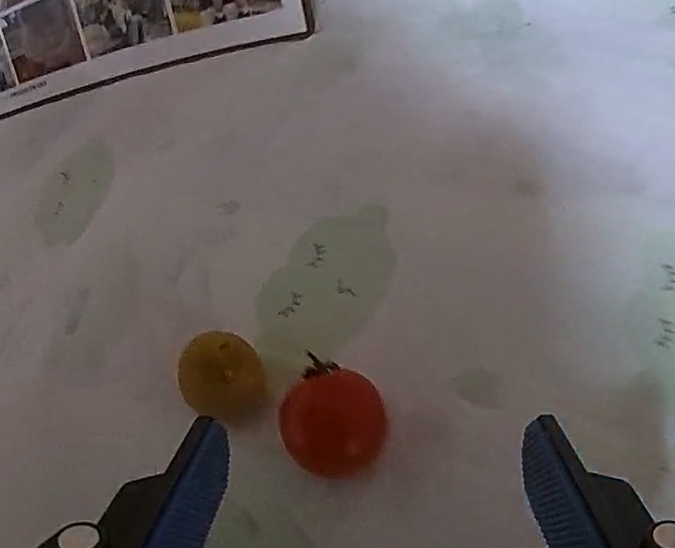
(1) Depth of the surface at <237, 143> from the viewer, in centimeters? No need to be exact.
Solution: 26 cm.
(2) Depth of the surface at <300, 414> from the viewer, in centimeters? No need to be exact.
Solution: 14 cm.
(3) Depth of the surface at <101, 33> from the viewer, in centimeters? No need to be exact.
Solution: 32 cm.
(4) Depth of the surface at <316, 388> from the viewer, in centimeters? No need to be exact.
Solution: 15 cm.
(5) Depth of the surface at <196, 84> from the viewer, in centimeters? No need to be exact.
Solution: 30 cm.
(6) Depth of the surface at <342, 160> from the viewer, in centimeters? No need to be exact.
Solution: 23 cm.
